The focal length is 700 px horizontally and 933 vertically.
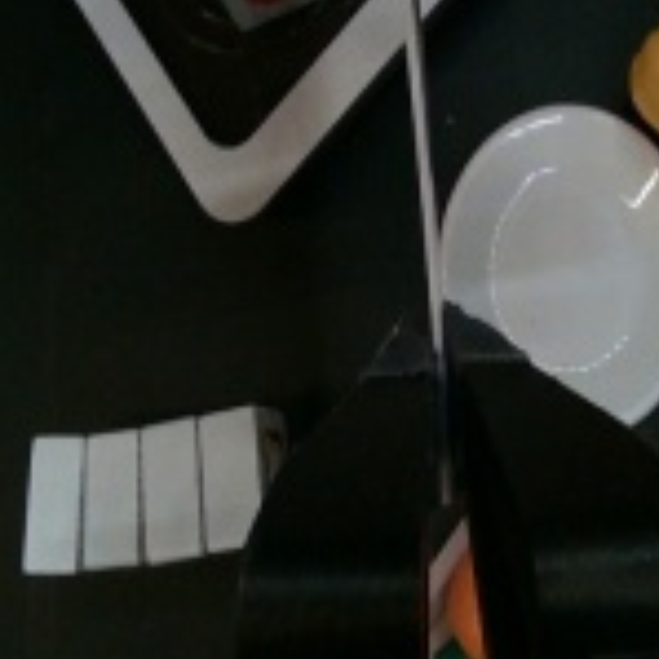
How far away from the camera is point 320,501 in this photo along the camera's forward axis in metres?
0.08

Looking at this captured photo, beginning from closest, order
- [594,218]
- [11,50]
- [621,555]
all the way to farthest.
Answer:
[621,555] < [594,218] < [11,50]

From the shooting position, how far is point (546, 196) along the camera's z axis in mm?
267

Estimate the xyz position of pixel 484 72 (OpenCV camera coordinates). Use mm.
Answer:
(65, -81, 284)

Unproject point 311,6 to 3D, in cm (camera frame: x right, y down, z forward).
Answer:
(-0.7, -9.6, 27.3)

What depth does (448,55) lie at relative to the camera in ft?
0.95

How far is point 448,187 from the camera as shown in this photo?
0.919 feet

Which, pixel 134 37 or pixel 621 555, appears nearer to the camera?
pixel 621 555

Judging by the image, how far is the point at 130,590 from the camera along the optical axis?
289mm

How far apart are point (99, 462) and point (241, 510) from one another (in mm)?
58

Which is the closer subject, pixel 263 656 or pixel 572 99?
pixel 263 656

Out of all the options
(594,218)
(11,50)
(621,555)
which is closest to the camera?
(621,555)

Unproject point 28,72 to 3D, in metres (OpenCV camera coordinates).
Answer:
(-0.143, -0.092, 0.341)

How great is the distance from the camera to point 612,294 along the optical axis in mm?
256

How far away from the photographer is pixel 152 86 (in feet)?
0.94

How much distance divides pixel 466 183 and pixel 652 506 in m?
0.21

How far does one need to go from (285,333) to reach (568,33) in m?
0.15

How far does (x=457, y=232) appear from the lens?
10.69 inches

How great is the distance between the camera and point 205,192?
27.6cm

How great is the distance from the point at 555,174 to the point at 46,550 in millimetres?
220

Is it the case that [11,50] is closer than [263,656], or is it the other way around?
[263,656]

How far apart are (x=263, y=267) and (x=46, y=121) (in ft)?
0.40

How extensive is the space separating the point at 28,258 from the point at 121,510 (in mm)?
112
